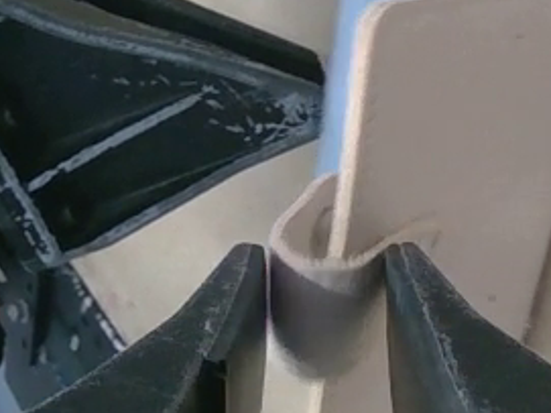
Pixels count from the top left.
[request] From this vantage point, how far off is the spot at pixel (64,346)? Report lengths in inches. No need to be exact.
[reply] About 19 in.
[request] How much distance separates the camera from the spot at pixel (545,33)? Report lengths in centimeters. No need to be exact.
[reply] About 17 cm.
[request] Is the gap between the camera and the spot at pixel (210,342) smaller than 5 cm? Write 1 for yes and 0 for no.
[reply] 0
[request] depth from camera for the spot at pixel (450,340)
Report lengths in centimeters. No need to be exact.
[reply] About 10 cm.
